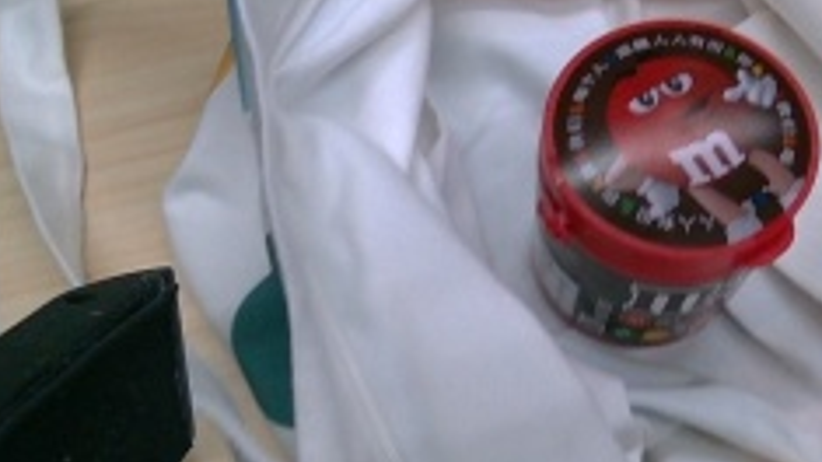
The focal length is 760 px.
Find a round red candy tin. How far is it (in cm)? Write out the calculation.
Position in the image: (680, 127)
Edge pixels: (539, 179), (808, 188)
Size in pixels = sqrt((808 - 539)^2 + (188 - 179)^2) = 269 px
Physical size: about 6.1 cm
Distance = focal length * physical size / size in pixels = 760 * 6.1 / 269 = 17.2 cm
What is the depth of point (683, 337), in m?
0.215
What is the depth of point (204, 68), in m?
0.275
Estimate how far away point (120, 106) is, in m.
0.268
